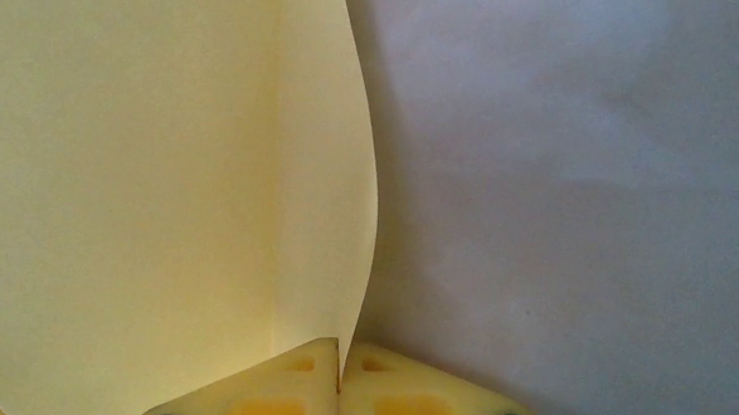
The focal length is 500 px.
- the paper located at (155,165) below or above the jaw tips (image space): Above.
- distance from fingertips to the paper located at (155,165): 6 cm.
